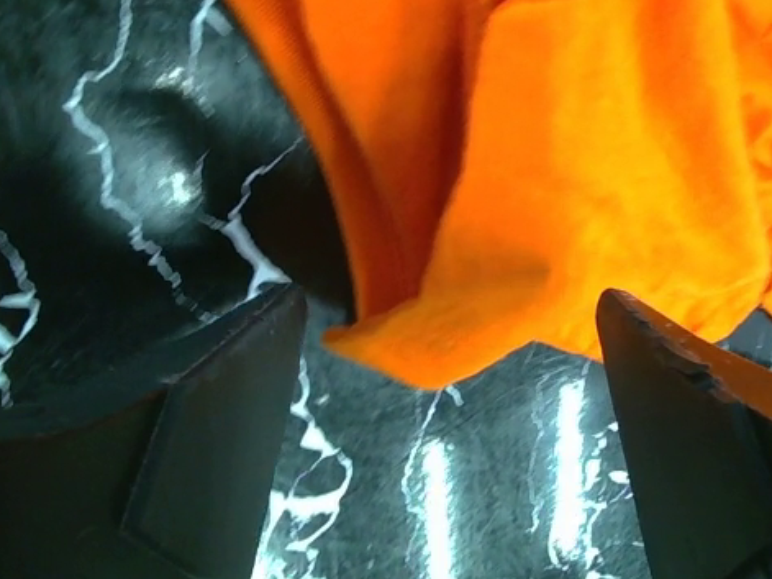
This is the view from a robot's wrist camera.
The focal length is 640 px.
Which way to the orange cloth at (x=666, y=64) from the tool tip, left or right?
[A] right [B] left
A
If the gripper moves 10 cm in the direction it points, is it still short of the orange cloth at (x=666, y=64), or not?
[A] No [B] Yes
A
